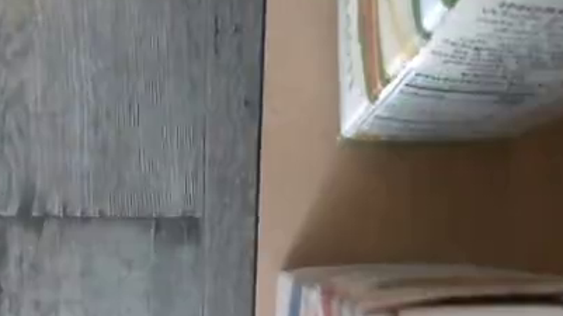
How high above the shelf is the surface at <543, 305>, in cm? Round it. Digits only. 20
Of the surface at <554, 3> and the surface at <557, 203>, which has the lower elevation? surface at <557, 203>
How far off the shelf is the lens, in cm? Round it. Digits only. 31
